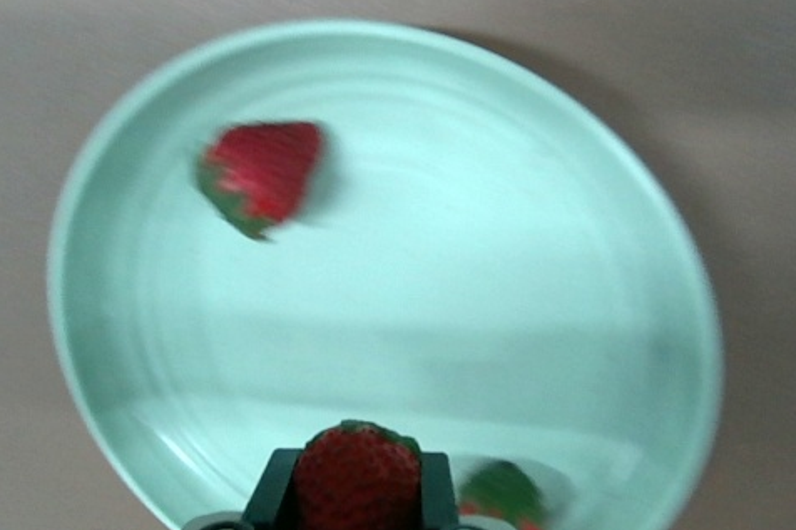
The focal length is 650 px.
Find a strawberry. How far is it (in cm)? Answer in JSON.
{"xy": [355, 470], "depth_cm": 13.5}
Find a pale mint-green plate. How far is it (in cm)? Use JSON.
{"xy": [485, 286], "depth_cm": 19.4}
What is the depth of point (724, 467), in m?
0.20
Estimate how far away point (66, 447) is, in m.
0.27
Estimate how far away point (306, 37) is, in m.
0.16
